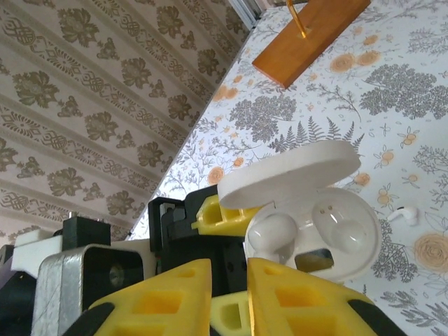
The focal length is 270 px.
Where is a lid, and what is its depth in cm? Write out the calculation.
Pixel: (306, 168)
Edge pixels: (219, 199), (355, 152)
Span in pixels = √((355 − 219)² + (199 − 152)²) = 144 px
Actual span ≈ 5.8 cm
Depth = focal length × actual span ÷ span in pixels = 270 × 5.8 ÷ 144 = 10.9 cm
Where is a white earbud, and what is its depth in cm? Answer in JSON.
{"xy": [409, 213], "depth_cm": 31.6}
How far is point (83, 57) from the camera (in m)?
0.533
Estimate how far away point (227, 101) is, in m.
0.617
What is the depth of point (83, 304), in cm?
9.9
